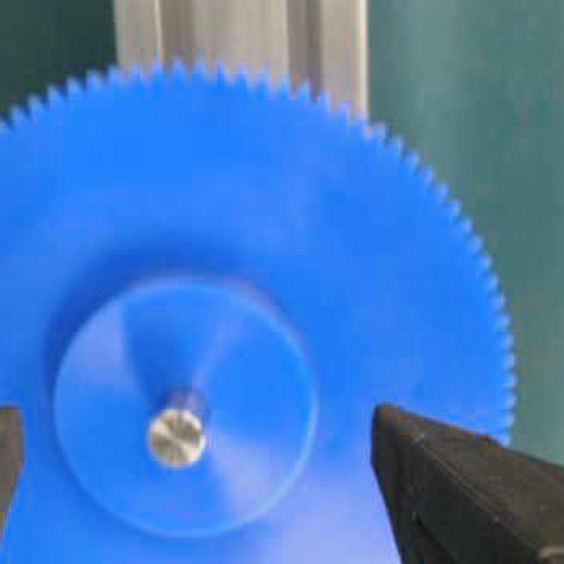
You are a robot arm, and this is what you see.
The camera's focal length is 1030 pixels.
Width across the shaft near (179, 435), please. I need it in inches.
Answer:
Somewhere near 0.5 in.
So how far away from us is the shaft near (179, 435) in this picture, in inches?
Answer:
I'd estimate 8.5 in.
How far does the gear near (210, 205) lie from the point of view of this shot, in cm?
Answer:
About 22.8 cm.
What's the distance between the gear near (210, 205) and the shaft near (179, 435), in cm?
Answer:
Just about 5.2 cm.
